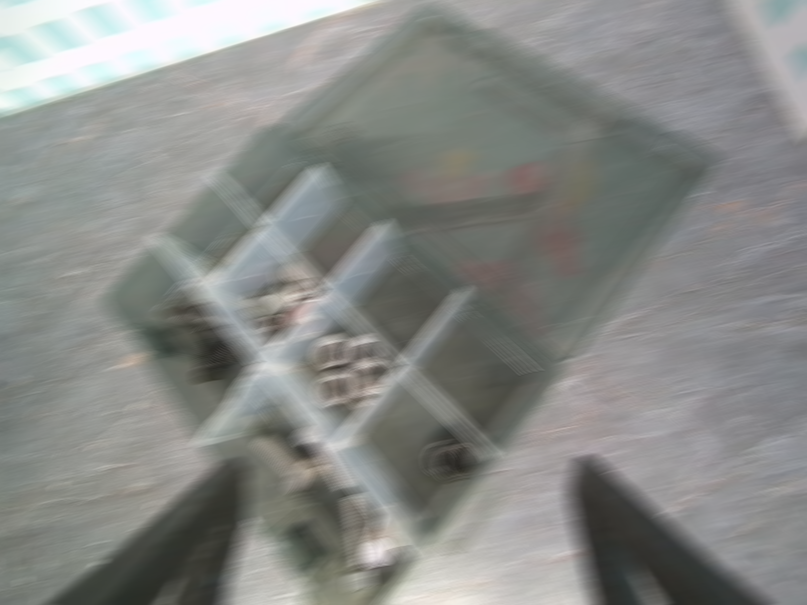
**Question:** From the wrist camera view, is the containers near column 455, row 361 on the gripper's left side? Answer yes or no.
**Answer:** no

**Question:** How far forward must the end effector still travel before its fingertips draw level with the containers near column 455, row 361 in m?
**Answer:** 0.147 metres from the fingertips.

